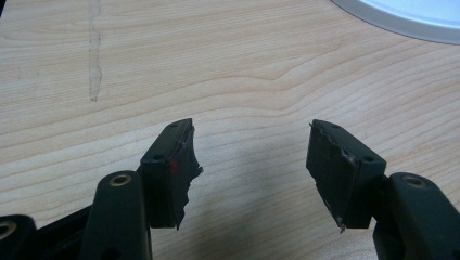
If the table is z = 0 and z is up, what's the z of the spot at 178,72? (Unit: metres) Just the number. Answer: 0.000
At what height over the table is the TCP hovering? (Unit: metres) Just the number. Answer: 0.024
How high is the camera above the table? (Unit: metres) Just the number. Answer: 0.127
